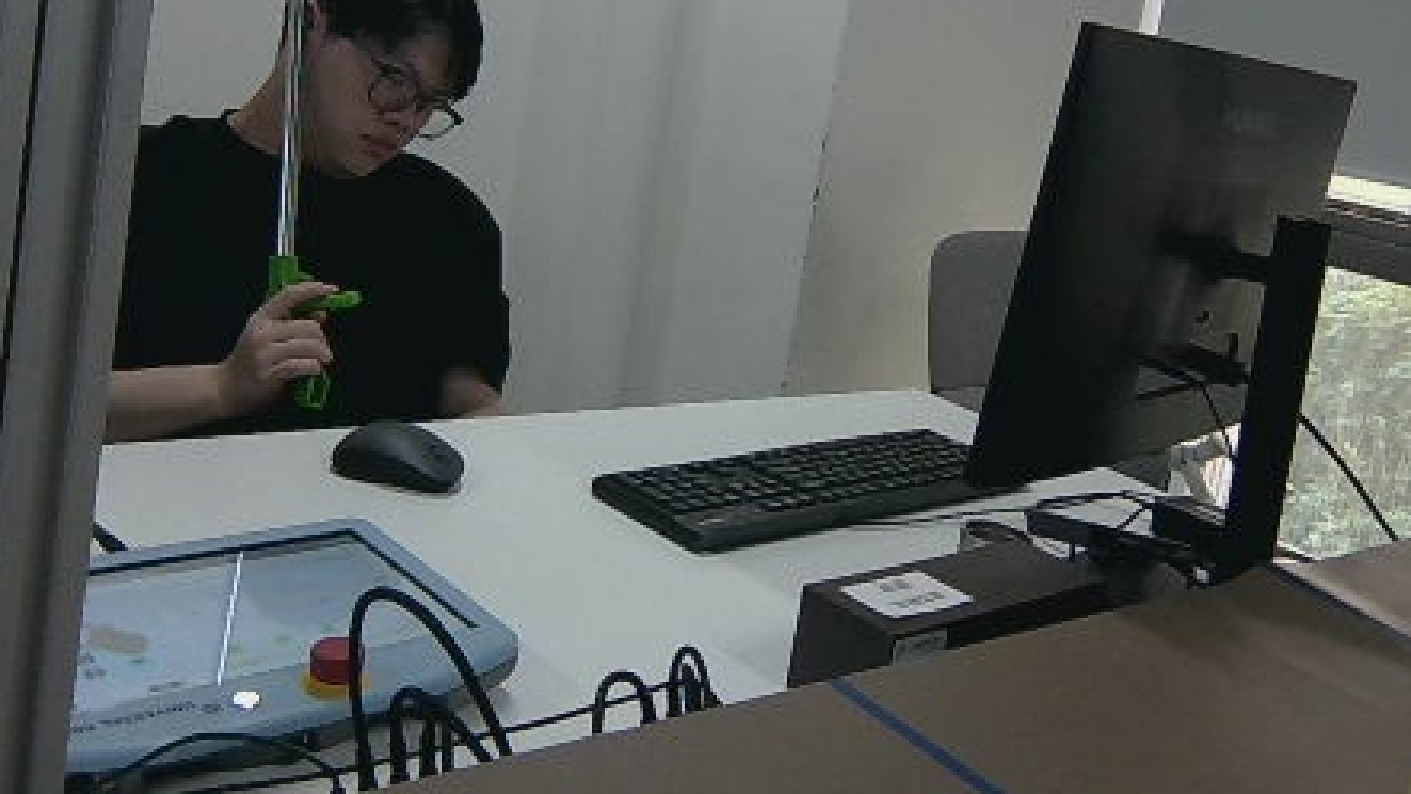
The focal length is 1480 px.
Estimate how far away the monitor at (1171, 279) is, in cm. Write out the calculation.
True size ≈ 31.6 cm
Opposite edges: (1130, 463), (1223, 54)
Apparent size = √((1223 - 1130)² + (463 - 54)²) = 419 px
Depth = focal length × true size / apparent size = 1480 × 31.6 / 419 = 111.6 cm
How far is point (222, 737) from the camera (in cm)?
72.4
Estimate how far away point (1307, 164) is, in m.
1.268
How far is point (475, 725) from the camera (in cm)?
80.3
